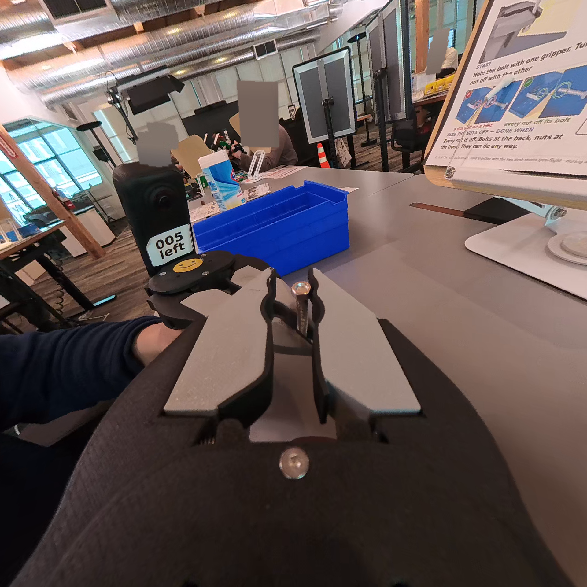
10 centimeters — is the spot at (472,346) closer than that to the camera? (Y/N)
N
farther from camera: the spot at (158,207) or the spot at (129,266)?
spot at (129,266)
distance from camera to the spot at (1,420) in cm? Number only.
29.3
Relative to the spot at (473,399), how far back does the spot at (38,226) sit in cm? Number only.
401.9
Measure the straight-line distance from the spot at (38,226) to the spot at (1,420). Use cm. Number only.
576.5
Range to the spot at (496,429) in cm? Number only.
18.1
